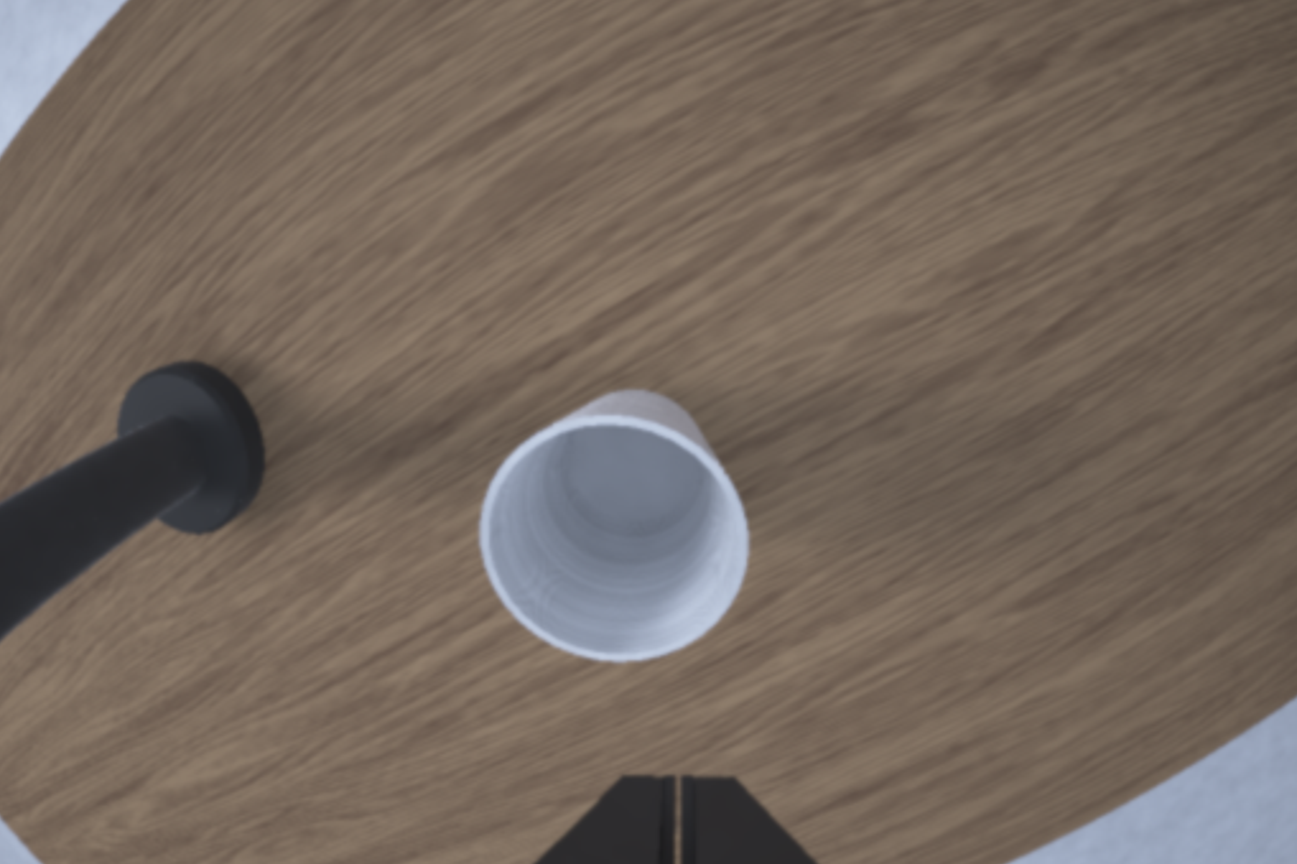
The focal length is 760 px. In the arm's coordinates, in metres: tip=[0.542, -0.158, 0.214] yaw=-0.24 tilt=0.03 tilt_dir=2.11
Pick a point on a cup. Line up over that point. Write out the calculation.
Cup: at (615, 531)
Spot straight below the gripper: (691, 435)
Offset right in the image ≈ -0.034 m
Offset up in the image ≈ -0.049 m
Image right, in the arm's axes = (cos(yaw), sin(yaw)) = (cos(-0.24), sin(-0.24)) = (0.971, -0.238)
Image up, in the arm's axes = (-sin(yaw), cos(yaw)) = (0.238, 0.971)
Move = offset right × image right + offset up × image up = -0.034 × (0.971, -0.238) + (-0.049) × (0.238, 0.971) = (-0.045, -0.039) m
Target = tip + move = (0.542, -0.158) + (-0.045, -0.039) = (0.497, -0.197) m
Distance to move = √((-0.045)² + (-0.039)²) = 0.060 m
Lined up before the move (within 0.02 m)? 0.060 ≥ 0.02, so no
